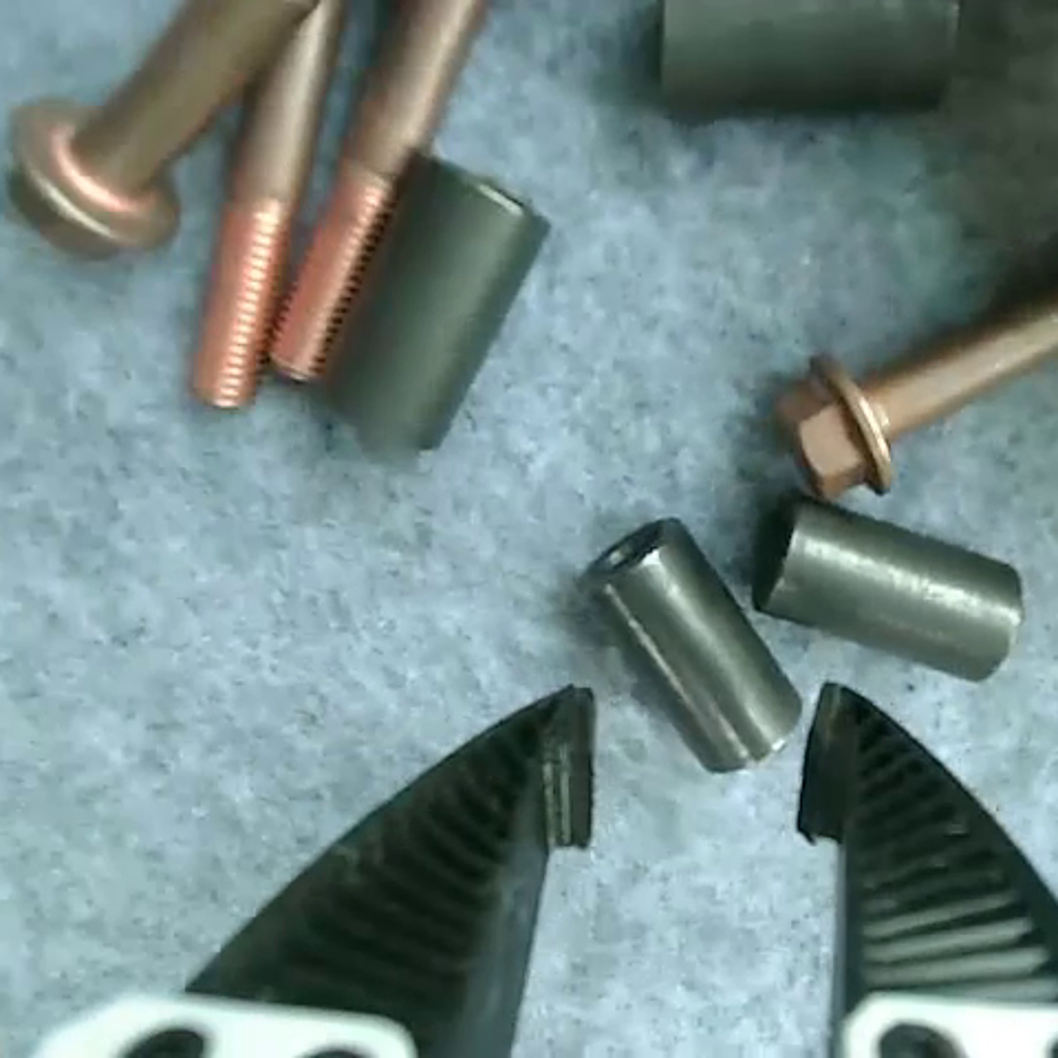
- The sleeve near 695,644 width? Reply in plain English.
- Maybe 1.8 cm.
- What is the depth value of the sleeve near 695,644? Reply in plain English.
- Depth: 13.8 cm.
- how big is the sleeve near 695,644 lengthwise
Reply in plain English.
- 3.8 cm end to end.
